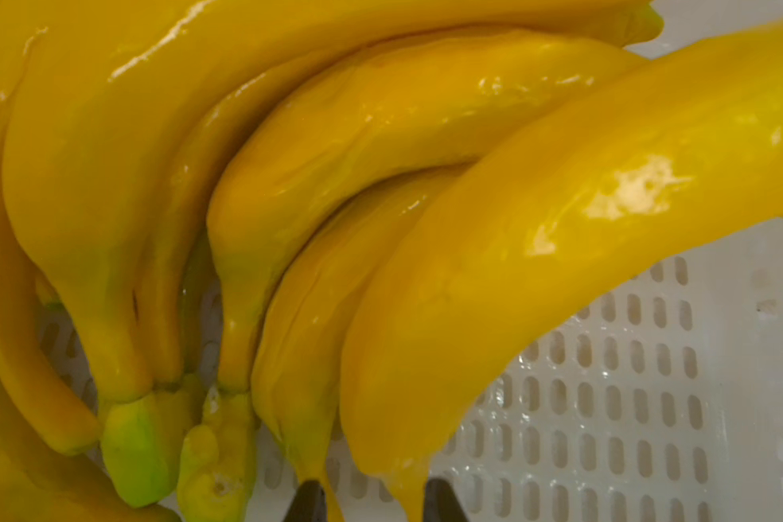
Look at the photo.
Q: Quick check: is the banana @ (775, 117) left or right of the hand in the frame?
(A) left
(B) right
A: (B)
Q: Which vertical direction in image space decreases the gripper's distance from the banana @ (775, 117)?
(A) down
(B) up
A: (B)
